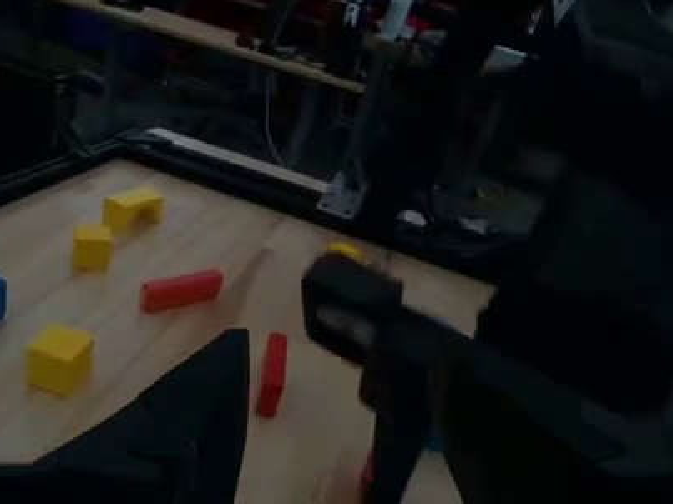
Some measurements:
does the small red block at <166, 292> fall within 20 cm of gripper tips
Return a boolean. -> False
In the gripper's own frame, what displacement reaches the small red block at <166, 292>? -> 11.5 cm left, then 12.2 cm down, then 31.8 cm forward
